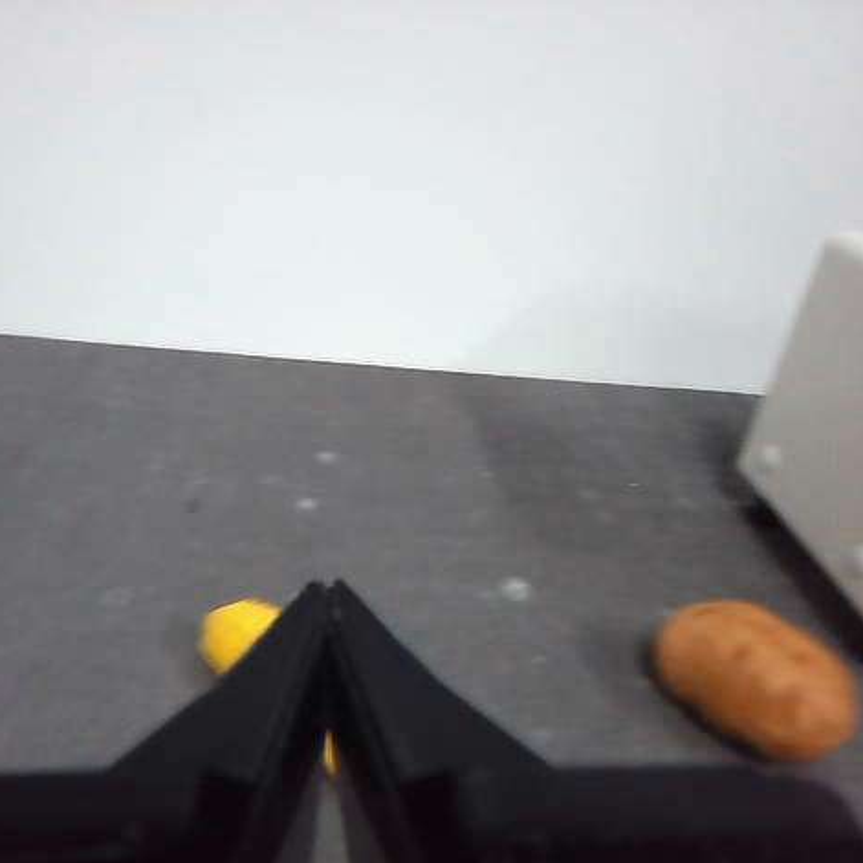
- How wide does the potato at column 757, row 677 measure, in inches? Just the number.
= 2.4
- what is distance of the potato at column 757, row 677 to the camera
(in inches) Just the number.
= 15.3
